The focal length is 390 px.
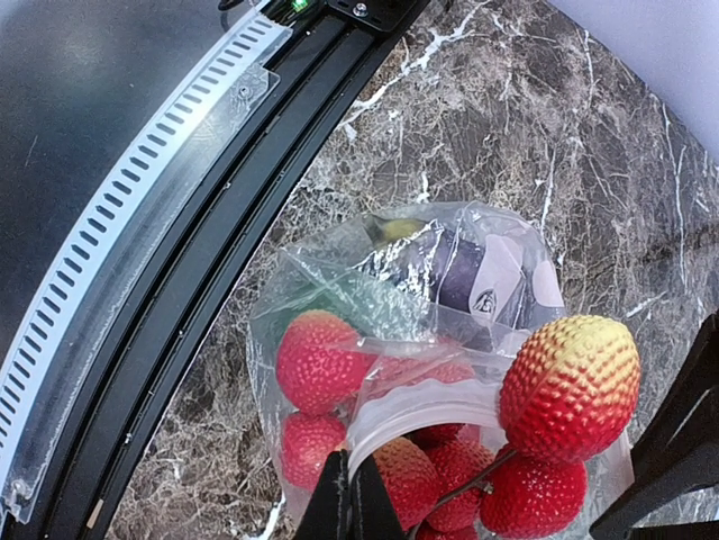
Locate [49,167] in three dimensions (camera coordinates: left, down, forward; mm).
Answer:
(233, -80, 229)

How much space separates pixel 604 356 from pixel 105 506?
29.9 centimetres

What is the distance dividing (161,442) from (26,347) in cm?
12.2

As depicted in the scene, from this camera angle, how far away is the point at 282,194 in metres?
0.264

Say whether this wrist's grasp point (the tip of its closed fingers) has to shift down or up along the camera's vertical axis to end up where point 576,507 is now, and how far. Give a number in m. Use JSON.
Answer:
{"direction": "down", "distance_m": 0.024}

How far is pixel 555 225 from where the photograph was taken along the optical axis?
0.306 metres

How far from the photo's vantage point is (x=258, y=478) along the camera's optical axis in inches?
8.82

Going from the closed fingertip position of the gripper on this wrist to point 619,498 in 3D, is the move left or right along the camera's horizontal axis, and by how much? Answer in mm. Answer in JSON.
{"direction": "right", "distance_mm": 89}

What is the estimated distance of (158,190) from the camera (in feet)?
0.801

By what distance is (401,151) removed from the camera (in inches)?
11.35

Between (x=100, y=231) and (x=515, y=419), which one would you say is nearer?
(x=515, y=419)

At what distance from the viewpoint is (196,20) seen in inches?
10.87

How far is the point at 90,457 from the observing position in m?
0.203

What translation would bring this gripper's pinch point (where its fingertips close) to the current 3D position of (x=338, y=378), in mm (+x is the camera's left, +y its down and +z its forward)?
(4, -14, 37)

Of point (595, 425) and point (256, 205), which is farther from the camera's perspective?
point (256, 205)

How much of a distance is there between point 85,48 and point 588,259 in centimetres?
49.8

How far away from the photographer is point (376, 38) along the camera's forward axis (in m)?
0.309

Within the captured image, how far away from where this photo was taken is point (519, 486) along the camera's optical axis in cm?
9.9

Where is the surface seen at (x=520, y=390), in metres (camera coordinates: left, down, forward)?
(-0.046, 0.032, 0.093)

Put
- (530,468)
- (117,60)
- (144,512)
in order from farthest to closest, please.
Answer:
(117,60)
(144,512)
(530,468)

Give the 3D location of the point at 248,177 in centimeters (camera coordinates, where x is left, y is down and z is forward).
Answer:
(7.1, -6.6, 26.1)

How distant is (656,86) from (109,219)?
68.5 centimetres

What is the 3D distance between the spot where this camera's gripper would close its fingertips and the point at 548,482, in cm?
6.2

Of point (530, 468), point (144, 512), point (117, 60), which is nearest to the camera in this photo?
point (530, 468)

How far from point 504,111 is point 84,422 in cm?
42.8

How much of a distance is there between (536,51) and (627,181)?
0.178 meters

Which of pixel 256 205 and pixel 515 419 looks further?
pixel 256 205
